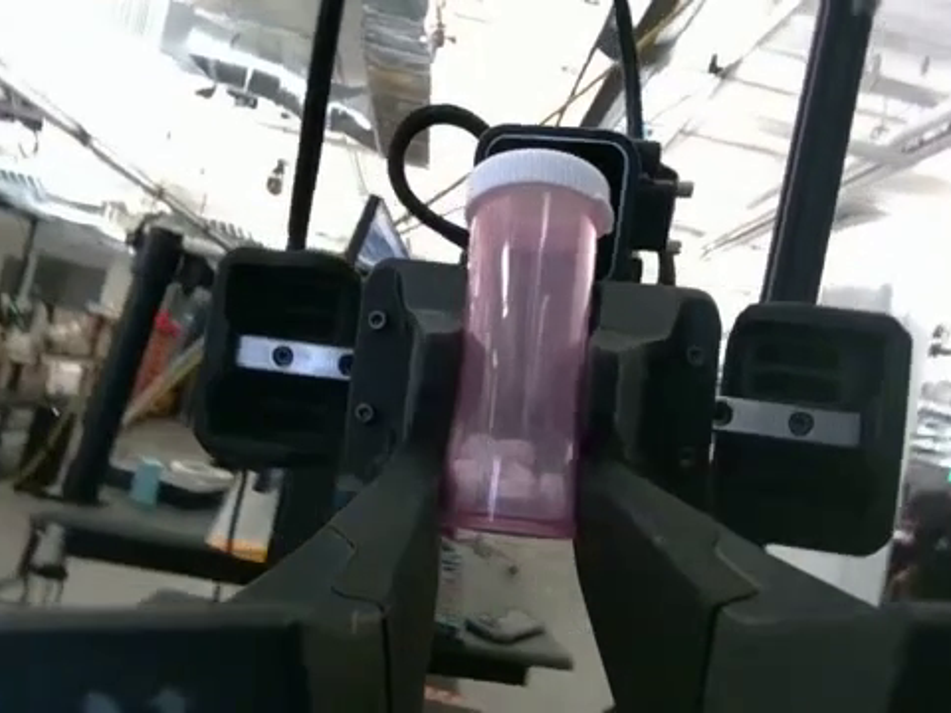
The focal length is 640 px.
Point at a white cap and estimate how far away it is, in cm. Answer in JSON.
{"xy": [524, 167], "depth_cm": 10.3}
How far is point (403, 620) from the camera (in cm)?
6.6
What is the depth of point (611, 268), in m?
0.190
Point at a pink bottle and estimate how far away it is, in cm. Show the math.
Pixel: (541, 214)
Edges: (514, 533), (544, 149)
Apparent size = sqrt((544 - 514)**2 + (533 - 149)**2) = 385 px
Actual size ~ 6.0 cm
Depth = focal length * actual size / apparent size = 640 * 6.0 / 385 = 10.0 cm
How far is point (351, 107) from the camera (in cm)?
361.8
